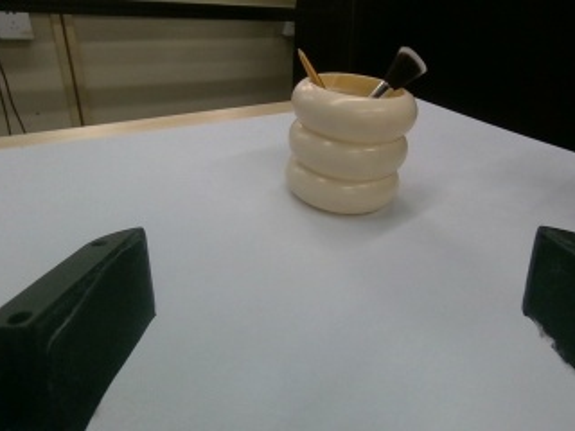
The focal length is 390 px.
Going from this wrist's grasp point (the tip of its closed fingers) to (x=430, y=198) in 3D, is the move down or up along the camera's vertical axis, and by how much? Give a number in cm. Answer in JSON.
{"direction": "up", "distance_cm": 2.4}

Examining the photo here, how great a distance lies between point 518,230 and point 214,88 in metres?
1.57

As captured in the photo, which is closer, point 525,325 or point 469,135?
point 525,325

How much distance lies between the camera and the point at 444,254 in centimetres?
29.6

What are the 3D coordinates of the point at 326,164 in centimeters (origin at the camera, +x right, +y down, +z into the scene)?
(3.1, -4.0, 30.8)

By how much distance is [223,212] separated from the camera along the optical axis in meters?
0.32

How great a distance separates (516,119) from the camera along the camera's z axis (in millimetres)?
1027

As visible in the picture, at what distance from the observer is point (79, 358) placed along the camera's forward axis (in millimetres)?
67

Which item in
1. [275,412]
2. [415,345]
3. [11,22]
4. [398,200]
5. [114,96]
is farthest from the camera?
[114,96]

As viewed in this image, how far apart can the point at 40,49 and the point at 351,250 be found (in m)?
1.40

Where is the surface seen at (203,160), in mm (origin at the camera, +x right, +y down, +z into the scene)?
(-84, -56, 398)

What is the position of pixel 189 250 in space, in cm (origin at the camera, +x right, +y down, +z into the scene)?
(-6.8, 2.4, 27.2)

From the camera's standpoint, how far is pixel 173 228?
0.29 meters

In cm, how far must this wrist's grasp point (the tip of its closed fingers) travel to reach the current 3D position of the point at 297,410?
10.6

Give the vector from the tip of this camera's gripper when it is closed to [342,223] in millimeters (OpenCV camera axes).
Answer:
(32, -1, 206)

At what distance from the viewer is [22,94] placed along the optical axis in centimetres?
128.5

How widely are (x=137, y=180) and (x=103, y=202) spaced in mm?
43

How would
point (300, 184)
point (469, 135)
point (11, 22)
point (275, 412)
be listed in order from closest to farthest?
point (275, 412) → point (300, 184) → point (469, 135) → point (11, 22)

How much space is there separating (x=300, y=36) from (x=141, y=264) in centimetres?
148.2

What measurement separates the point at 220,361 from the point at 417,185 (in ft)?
0.91

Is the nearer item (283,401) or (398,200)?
(283,401)

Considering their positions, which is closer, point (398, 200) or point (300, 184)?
point (300, 184)

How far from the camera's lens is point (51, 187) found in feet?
1.08

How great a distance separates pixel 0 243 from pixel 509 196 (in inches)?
17.22

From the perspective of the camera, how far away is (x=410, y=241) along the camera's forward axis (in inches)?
12.04

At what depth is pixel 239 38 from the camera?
5.466 ft

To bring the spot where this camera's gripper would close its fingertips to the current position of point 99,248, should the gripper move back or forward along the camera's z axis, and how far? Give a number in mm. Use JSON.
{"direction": "back", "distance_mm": 32}
